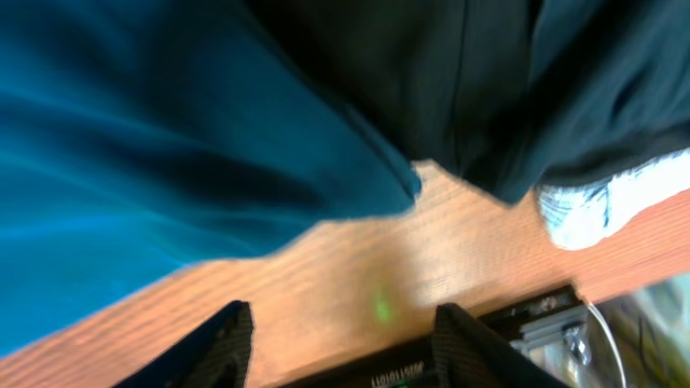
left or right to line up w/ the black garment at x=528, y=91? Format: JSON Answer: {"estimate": "right"}
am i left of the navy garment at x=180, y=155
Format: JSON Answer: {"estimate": false}
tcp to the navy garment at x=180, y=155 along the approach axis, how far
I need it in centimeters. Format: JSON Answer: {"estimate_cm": 5}
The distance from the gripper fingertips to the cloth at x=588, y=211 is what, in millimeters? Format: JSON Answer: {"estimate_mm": 141}
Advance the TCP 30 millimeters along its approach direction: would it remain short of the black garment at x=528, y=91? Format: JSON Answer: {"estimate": true}
